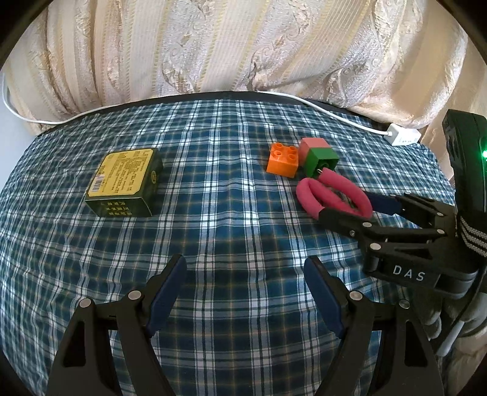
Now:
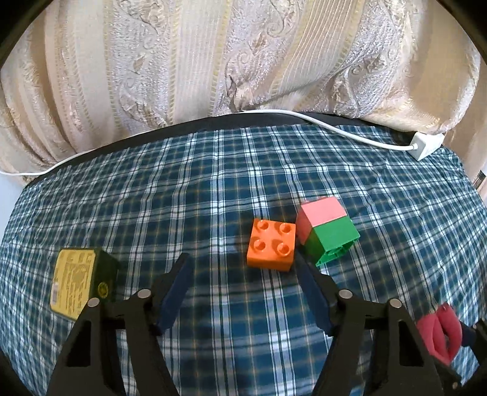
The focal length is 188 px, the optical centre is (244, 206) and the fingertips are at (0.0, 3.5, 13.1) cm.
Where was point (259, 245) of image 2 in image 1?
[277, 153]
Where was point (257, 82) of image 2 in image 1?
[272, 70]
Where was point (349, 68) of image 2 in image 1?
[341, 69]
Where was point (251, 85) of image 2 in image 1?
[267, 72]
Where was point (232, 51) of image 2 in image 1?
[259, 45]
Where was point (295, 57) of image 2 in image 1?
[303, 56]
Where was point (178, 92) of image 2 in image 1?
[210, 68]
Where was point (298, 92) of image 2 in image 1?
[301, 82]
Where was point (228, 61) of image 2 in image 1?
[255, 51]
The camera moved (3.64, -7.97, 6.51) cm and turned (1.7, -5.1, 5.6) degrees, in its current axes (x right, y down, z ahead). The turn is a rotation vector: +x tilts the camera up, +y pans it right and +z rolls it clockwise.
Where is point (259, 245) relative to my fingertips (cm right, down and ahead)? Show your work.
Match in image 1: (277, 153)
Lens distortion: small
Corrected for the turn = (277, 153) rotated by (-1.7, 5.1, -5.6) degrees = (289, 154)
Shift in y = 154 - 245 = -91 px
Pixels from centre = 154 - 206 = -52 px
Depth = (focal length * move down - pixels from centre * move ahead) / shift = (188 * (-7.97) - (-52) * 6.51) / (-91) = (-1498.36 - (-338.52)) / (-91) = -1159.84 / (-91) = 12.7 cm
Right of the camera = (x - centre x) * depth / focal length = (259 - 244) * 12.7 / 188 = 1.0 cm
Down from the camera = (y - centre y) * depth / focal length = (245 - 206) * 12.7 / 188 = 2.6 cm
Offset = (right, down, depth) - fingertips = (1.0, 2.6, 12.7) - (0.0, 3.5, 13.1) = (1.0, -0.9, -0.4) cm
Would the fingertips close on that exact spot? yes
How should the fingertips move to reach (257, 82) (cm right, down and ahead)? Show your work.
Match in image 1: (272, 70)
Lens distortion: too large to triangulate
Depth: about 22.8 cm
Right of the camera: about 2.0 cm
Down from the camera: about -18.0 cm
Offset = (right, down, depth) - fingertips = (2.0, -18.0, 22.8) - (0.0, 3.5, 13.1) = (2.0, -21.5, 9.7) cm
Would the fingertips close on that exact spot? no
